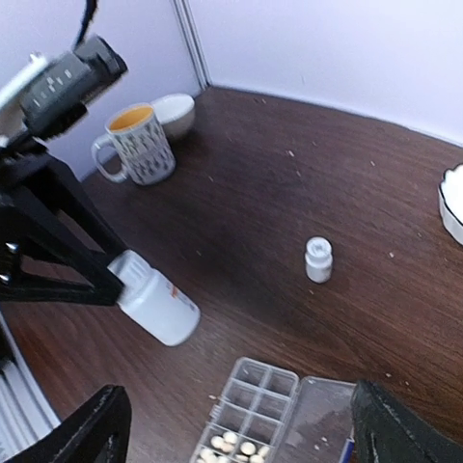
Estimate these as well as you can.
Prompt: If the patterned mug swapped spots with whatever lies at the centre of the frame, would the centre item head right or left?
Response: left

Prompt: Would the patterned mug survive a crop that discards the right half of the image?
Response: yes

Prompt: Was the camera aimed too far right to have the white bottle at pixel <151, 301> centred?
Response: yes

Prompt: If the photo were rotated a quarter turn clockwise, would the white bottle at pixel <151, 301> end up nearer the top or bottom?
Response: top

